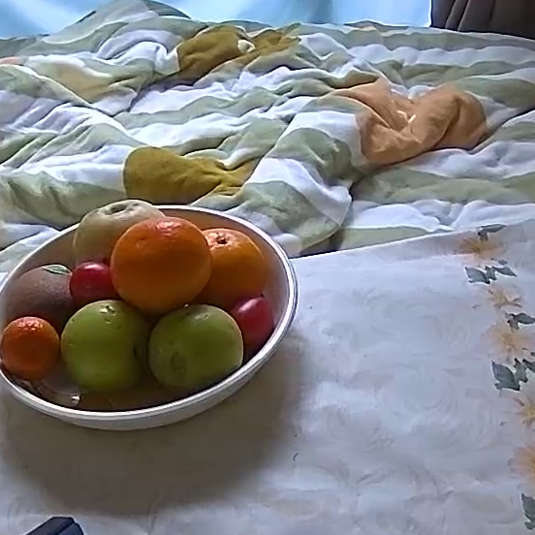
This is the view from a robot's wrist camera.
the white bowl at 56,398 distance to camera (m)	0.407
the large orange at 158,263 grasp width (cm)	5.8
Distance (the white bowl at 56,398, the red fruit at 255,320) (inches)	5.0
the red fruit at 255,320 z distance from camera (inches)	16.8
